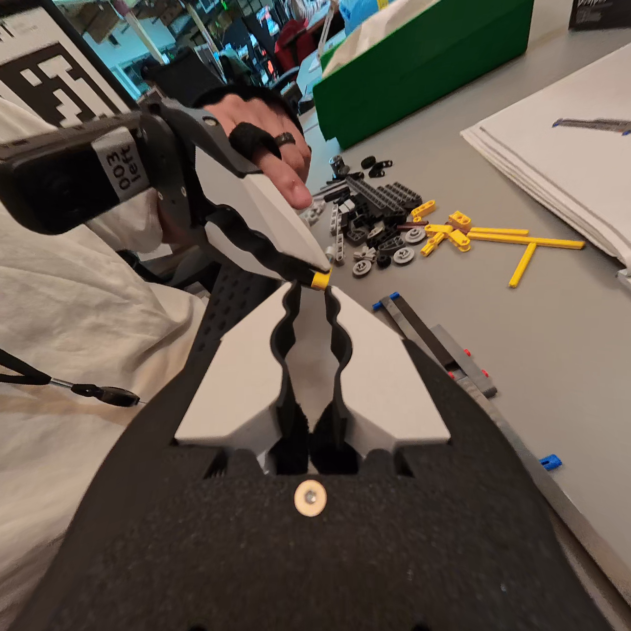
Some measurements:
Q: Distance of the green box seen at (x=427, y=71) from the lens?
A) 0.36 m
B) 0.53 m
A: A) 0.36 m
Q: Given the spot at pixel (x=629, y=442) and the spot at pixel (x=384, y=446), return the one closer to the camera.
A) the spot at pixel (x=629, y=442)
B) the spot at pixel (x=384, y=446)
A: B) the spot at pixel (x=384, y=446)
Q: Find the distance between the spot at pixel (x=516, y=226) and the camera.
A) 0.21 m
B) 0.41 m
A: A) 0.21 m
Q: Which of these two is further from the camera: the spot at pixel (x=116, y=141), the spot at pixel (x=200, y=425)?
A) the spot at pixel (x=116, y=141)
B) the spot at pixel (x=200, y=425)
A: A) the spot at pixel (x=116, y=141)
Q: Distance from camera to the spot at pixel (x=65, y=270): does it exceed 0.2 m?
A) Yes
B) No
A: A) Yes
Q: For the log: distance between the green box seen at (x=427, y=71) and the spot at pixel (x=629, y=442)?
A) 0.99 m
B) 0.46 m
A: B) 0.46 m
